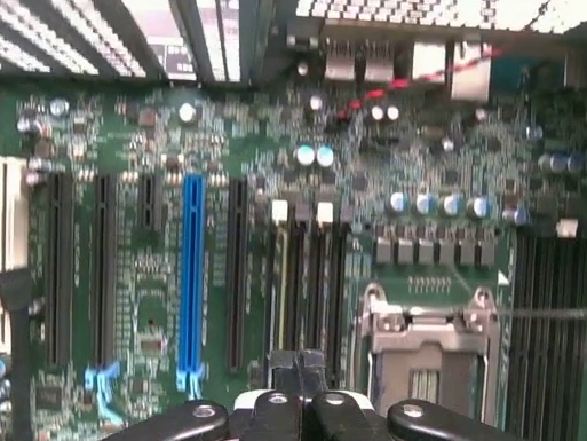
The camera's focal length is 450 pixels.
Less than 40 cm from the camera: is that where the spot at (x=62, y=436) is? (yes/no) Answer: Yes
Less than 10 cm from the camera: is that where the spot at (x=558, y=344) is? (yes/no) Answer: No
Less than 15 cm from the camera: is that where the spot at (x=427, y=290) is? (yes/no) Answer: No
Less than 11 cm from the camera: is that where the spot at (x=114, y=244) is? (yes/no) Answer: No
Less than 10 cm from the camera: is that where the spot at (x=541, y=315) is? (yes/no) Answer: No
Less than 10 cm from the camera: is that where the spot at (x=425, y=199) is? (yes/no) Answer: No
